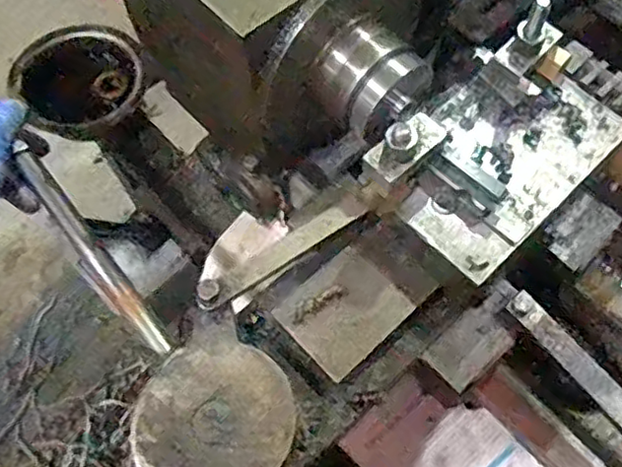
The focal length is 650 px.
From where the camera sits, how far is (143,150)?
69.1 cm

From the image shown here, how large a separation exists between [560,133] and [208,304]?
277 mm

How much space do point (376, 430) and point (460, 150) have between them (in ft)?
0.834

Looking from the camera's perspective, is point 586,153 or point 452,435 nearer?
point 586,153

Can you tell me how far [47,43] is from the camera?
0.683 m

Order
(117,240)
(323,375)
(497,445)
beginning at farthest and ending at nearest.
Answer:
(117,240), (497,445), (323,375)

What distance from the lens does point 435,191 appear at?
0.437m

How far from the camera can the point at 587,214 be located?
483mm

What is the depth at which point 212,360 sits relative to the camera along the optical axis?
0.430 m

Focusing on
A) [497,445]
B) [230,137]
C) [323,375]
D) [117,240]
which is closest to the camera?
[323,375]

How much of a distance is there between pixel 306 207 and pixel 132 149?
26.9 cm

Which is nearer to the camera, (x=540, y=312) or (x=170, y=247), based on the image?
(x=540, y=312)

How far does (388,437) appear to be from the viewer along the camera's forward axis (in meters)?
0.552

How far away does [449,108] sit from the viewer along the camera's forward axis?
18.50 inches

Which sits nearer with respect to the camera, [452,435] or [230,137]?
[452,435]

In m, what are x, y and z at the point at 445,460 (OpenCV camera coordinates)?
(0.114, 0.187, 0.536)

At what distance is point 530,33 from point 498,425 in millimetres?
312

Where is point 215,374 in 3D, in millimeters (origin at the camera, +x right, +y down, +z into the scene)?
(-58, 89, 425)

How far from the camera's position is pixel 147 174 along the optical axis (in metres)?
0.697

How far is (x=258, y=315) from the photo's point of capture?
0.453 m

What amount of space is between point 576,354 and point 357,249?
0.550 ft

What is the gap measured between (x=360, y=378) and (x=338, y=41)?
0.751 feet

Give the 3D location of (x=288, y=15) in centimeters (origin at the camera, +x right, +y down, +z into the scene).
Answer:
(-1.2, -13.4, 39.1)
